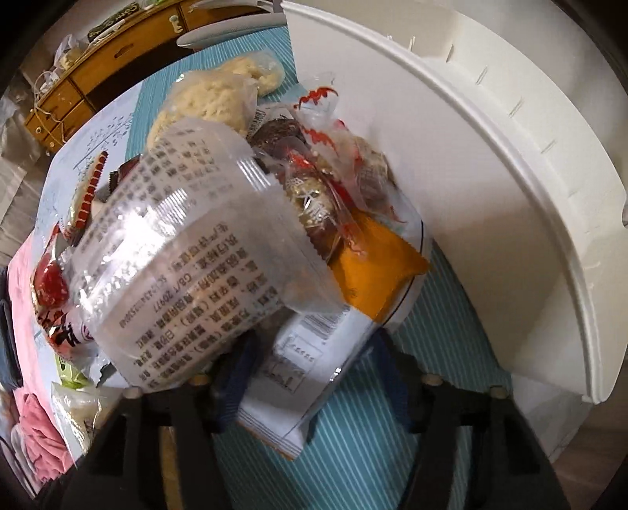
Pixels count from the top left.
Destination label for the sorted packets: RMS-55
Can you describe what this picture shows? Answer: A gripper is reaching over a pile of plastic packets and wrapped snacks on a blue striped surface, beside a large white plastic container, with a wooden desk in the background.
Nearer to camera: the spot at pixel (366, 223), or the spot at pixel (491, 159)? Answer: The spot at pixel (491, 159).
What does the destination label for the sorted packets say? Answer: The destination label says RMS-55.
Work out how far the spot at pixel (234, 357) is from the camera's viewpoint. Answer: It's roughly 3.4 inches from the lens.
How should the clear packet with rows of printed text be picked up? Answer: Pinch it gently by an edge so the thin plastic doesn't tear and the contents aren't crushed.
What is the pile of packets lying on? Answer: A blue striped surface
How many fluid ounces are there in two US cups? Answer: Two US cups hold 16 fluid ounces.
Which has more distance from the camera: the white pack located at (309, 369) or the spot at pixel (249, 80)? Answer: It's the spot at pixel (249, 80).
I'd like to know the distance between the white pack located at (309, 369) and the spot at pixel (223, 90). Answer: The distance is about 6.9 inches.
